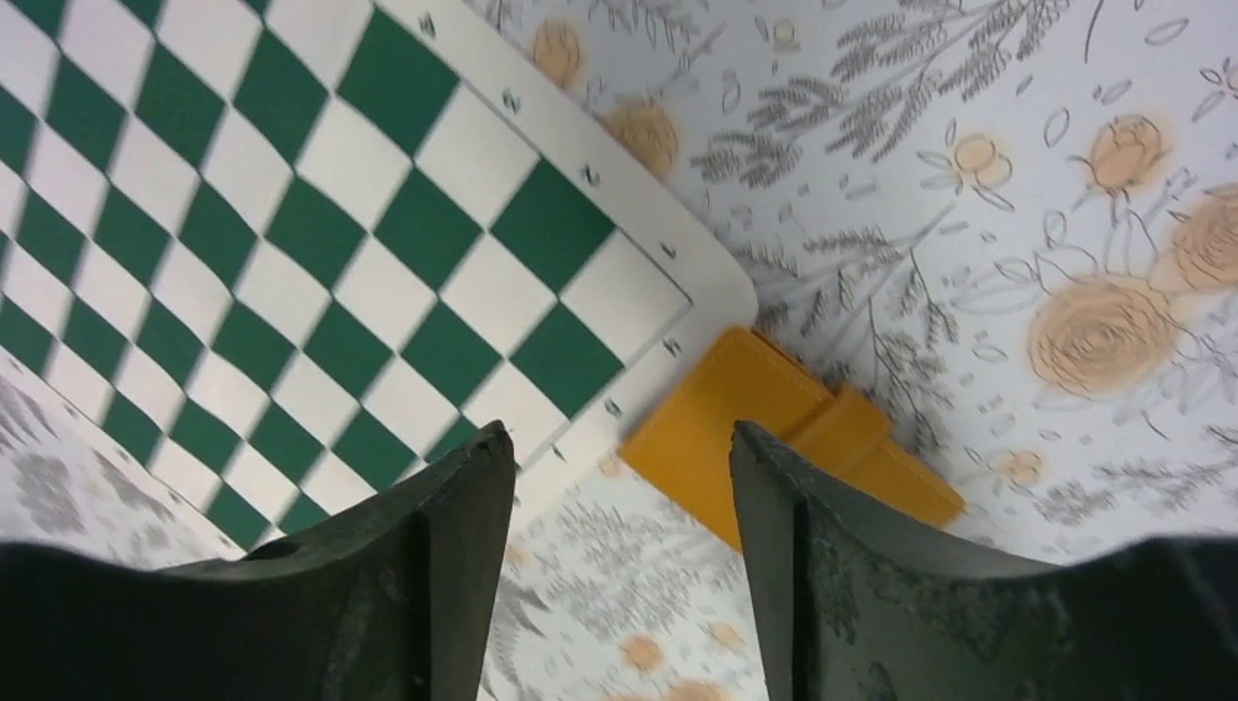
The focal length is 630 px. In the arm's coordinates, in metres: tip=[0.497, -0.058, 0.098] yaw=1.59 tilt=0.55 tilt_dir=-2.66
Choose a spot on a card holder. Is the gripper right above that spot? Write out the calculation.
Card holder: at (749, 386)
Where the gripper would land: (690, 317)
Offset right in the picture ≈ 0.024 m
Offset up in the picture ≈ -0.018 m
Picture right, in the arm's axes = (cos(yaw), sin(yaw)) = (cos(1.59), sin(1.59)) = (-0.019, 1.000)
Picture up, in the arm's axes = (-sin(yaw), cos(yaw)) = (-1.000, -0.019)
Move = offset right × picture right + offset up × picture up = 0.024 × (-0.019, 1.000) + (-0.018) × (-1.000, -0.019) = (0.018, 0.024) m
Target = tip + move = (0.497, -0.058) + (0.018, 0.024) = (0.515, -0.034) m
Distance to move = √(0.018² + 0.024²) = 0.030 m
Lined up (within 0.02 m)? 0.030 ≥ 0.02, so no
